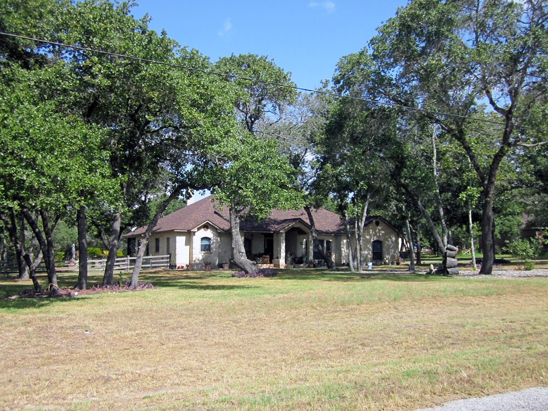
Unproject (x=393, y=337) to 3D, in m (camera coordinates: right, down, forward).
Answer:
(2.46, 2.71, 9.32)

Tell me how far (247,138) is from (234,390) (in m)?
13.5

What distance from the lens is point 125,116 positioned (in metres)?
17.9

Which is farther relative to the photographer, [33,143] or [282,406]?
[33,143]

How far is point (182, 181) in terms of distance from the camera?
19.2m

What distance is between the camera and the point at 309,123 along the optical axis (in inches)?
1172

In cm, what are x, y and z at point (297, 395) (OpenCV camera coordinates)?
(30, 238, 568)

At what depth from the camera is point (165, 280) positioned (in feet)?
81.5

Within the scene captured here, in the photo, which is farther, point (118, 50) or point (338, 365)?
point (118, 50)

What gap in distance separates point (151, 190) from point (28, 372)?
783 inches

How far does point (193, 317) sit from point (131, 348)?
3.28m

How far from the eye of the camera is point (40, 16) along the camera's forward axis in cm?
1528

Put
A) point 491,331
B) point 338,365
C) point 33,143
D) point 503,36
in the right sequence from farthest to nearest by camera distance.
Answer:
point 503,36 > point 33,143 > point 491,331 > point 338,365

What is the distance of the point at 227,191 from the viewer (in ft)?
55.9

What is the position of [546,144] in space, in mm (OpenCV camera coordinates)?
(15374, -3446, 25578)

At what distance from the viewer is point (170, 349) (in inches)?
337

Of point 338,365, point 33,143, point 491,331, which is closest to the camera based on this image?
point 338,365

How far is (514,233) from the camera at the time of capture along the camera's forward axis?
56281mm

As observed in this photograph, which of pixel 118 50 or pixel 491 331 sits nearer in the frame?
pixel 491 331

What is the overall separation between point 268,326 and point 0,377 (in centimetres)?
560

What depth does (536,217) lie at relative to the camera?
1893 inches

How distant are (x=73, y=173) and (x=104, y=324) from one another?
4.33 meters

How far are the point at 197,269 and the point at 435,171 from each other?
18918 millimetres
